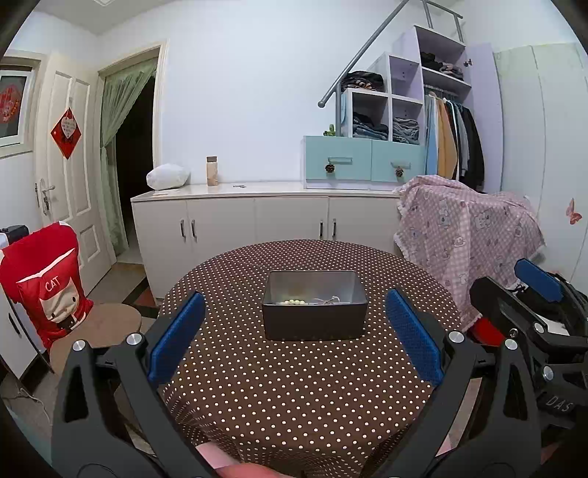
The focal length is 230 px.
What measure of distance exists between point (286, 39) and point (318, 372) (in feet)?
5.94

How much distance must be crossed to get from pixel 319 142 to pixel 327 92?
30.3cm

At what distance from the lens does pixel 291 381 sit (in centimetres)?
22.7

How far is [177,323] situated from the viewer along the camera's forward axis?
0.262ft

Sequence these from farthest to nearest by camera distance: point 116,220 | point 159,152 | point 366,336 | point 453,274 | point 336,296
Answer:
point 116,220
point 159,152
point 453,274
point 336,296
point 366,336

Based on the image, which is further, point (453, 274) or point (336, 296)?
point (453, 274)

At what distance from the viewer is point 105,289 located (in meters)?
1.37

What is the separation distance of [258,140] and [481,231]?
1.39m

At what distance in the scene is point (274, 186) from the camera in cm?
129.4

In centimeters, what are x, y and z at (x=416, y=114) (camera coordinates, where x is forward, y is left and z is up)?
(116.8, -76.5, 71.6)

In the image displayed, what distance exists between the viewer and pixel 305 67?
1290 millimetres

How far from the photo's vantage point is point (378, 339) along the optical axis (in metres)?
0.29

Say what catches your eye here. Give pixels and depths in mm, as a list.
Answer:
- tin (314,311): 274 mm

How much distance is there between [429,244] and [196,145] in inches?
62.45

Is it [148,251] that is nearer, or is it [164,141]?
[148,251]

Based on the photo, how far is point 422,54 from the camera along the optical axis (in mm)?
1013

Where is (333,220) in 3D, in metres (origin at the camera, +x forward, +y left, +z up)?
(1.161, -0.191, 0.039)

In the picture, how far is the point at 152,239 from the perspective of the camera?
1151 millimetres
